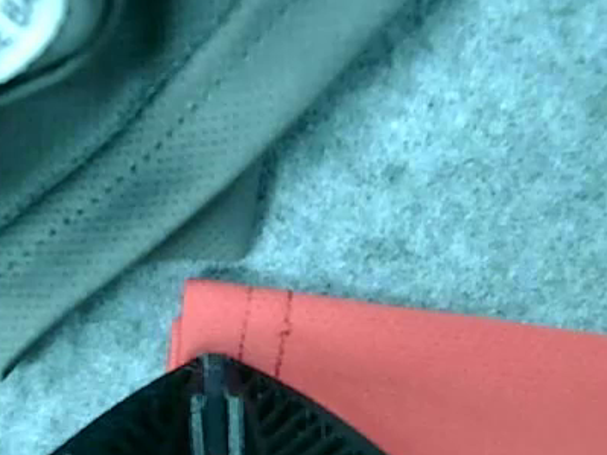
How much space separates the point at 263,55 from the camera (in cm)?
9.8

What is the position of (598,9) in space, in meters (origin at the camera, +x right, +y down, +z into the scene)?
(0.049, -0.036, 0.123)

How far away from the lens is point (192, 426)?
0.11m

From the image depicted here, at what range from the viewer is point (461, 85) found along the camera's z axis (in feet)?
0.40

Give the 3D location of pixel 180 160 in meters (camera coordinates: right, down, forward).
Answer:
(-0.018, -0.010, 0.099)

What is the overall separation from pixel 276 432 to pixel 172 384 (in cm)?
2.1

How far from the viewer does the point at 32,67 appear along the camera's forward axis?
7.9 cm

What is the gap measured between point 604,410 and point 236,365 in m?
0.07

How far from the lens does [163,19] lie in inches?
3.89

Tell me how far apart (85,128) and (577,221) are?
8.6cm

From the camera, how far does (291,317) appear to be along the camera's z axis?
119 mm

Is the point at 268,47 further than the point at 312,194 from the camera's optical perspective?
No

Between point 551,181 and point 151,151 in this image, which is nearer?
point 151,151

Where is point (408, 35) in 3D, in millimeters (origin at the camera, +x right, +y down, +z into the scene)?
(17, -32, 119)

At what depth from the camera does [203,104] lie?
0.10m

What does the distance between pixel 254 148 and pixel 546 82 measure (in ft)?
0.18

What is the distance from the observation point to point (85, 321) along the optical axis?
4.67 inches

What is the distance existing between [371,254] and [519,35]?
0.04m

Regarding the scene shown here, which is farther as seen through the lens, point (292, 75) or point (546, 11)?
point (546, 11)

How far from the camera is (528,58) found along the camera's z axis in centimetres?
12.2
